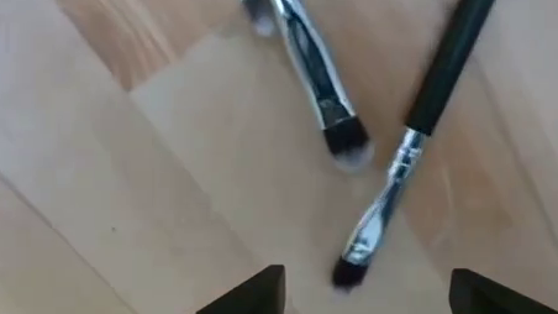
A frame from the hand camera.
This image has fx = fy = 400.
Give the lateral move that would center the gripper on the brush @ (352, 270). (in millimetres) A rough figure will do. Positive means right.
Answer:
-5
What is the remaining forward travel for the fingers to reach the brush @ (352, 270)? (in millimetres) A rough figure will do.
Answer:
13
